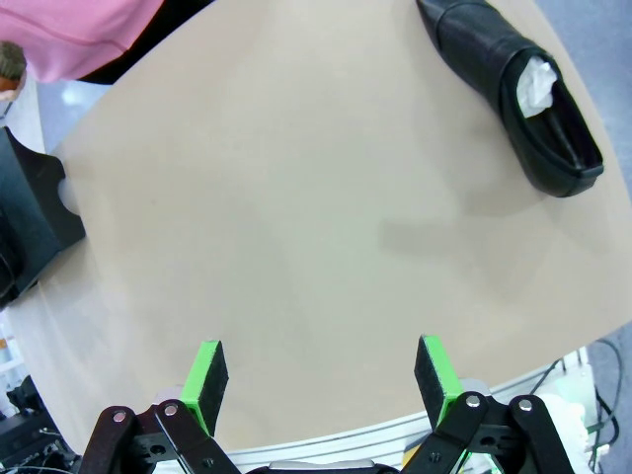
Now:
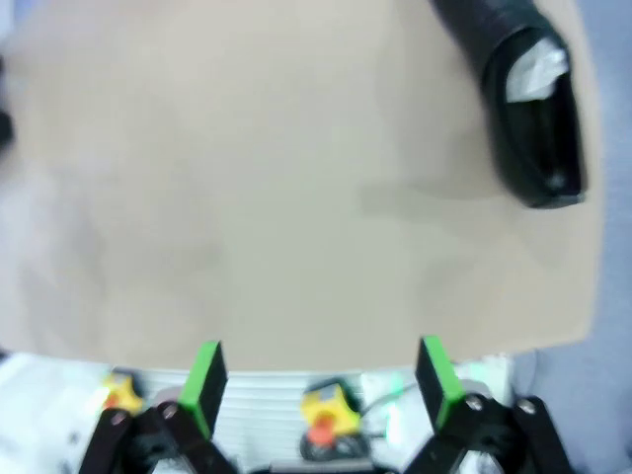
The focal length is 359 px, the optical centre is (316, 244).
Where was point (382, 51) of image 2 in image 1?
[415, 109]
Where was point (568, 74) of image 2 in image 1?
[560, 79]
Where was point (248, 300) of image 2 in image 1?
[342, 355]
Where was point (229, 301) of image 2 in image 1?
[324, 360]
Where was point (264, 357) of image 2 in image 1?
[363, 410]
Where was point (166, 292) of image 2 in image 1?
[259, 364]
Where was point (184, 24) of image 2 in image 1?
[244, 117]
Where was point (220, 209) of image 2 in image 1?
[305, 273]
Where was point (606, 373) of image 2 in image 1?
out of view
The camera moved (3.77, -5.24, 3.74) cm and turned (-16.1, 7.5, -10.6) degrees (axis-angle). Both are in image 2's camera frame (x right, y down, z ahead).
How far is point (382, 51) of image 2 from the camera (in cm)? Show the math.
Match in image 1: (415, 109)
Lens distortion: too large to triangulate
Estimated depth: about 27.7 cm
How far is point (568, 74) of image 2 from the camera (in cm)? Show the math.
Match in image 1: (560, 79)
Lens distortion: too large to triangulate
Estimated depth: about 18.7 cm
